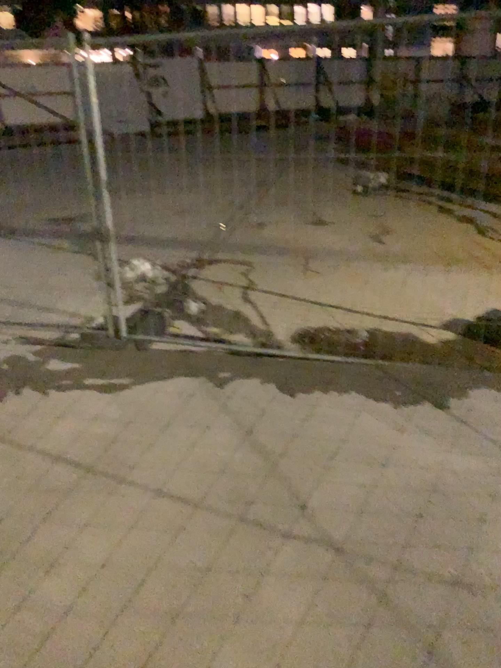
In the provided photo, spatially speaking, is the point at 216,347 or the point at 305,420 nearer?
the point at 305,420

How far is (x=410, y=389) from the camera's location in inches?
116

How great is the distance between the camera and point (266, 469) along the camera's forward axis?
236 centimetres

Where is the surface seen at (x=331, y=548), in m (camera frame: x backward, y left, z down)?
(-1.92, -0.28, 0.77)

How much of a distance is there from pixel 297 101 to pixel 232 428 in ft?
5.55

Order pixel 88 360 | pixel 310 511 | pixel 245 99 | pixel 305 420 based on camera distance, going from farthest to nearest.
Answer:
pixel 88 360
pixel 245 99
pixel 305 420
pixel 310 511

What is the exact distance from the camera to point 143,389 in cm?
316

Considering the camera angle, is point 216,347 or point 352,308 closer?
point 216,347

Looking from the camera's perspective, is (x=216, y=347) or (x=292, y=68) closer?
(x=292, y=68)

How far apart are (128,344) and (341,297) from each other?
5.86 ft

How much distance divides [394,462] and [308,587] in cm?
77

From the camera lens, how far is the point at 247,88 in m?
2.92

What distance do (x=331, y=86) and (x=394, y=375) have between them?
1565mm

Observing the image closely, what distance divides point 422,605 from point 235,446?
109 centimetres

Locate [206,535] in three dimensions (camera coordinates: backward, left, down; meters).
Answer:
(-2.02, 0.16, 0.76)

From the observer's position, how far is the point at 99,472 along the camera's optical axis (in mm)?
2430

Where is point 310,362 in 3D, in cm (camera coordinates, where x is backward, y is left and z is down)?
(-333, -37, 22)

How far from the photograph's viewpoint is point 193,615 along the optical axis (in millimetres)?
1697

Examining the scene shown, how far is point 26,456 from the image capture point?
2596 mm

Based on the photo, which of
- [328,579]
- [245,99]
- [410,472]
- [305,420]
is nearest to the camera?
[328,579]

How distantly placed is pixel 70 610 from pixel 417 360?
253cm

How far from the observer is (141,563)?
191 cm

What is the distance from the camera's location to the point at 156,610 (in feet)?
5.65
